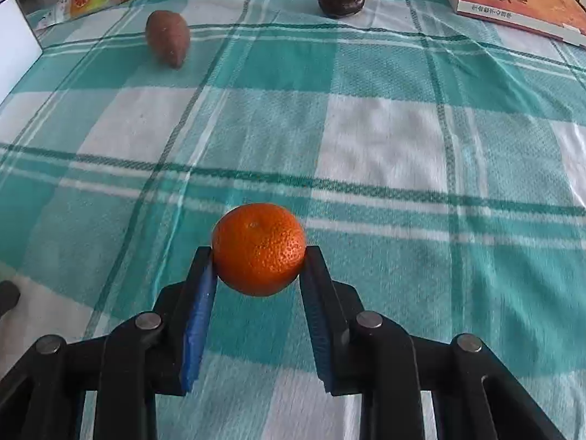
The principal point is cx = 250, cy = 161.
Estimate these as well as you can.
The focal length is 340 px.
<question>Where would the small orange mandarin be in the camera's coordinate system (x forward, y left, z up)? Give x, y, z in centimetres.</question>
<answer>10.3, -0.1, -2.2</answer>
